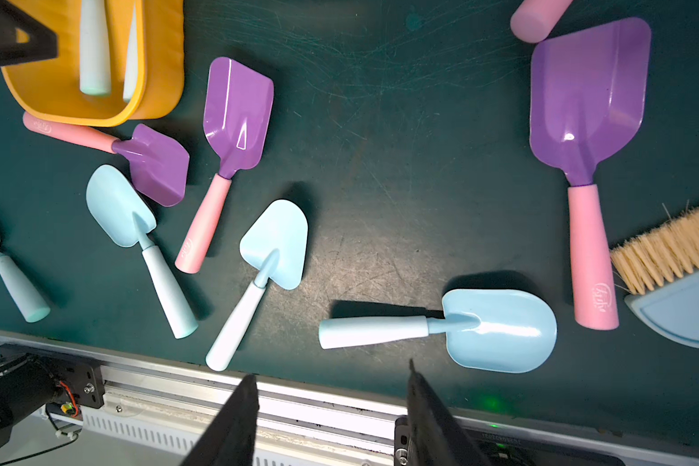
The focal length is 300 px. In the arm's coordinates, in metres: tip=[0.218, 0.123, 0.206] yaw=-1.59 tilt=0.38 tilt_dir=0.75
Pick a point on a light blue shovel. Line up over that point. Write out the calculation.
Light blue shovel: at (497, 327)
Spot straight below the gripper: (383, 243)
Offset right in the image: about 0.101 m
Offset up in the image: about -0.061 m
Image right, in the arm's axes = (cos(yaw), sin(yaw)) = (cos(-1.59), sin(-1.59)) = (-0.019, -1.000)
Image up, in the arm's axes = (-sin(yaw), cos(yaw)) = (1.000, -0.019)
Move = offset right * image right + offset up * image up = 0.101 * (-0.019, -1.000) + (-0.061) * (1.000, -0.019) = (-0.063, -0.100) m
Goal = tip + move = (0.218, 0.123) + (-0.063, -0.100) = (0.155, 0.023) m
Distance to move = sqrt((-0.063)^2 + (-0.100)^2) = 0.118 m
Lined up already (within 0.02 m)? 0.118 >= 0.02, so no
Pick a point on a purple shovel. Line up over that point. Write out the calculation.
Purple shovel: at (590, 67)
Spot straight below the gripper: (383, 243)
Offset right in the image: about 0.137 m
Offset up in the image: about 0.131 m
Image right, in the arm's axes = (cos(yaw), sin(yaw)) = (cos(-1.59), sin(-1.59)) = (-0.019, -1.000)
Image up, in the arm's axes = (-sin(yaw), cos(yaw)) = (1.000, -0.019)
Move = offset right * image right + offset up * image up = 0.137 * (-0.019, -1.000) + 0.131 * (1.000, -0.019) = (0.128, -0.139) m
Goal = tip + move = (0.218, 0.123) + (0.128, -0.139) = (0.346, -0.016) m
Distance to move = sqrt(0.128^2 + (-0.139)^2) = 0.189 m
Lined up already (within 0.02 m)? 0.189 >= 0.02, so no
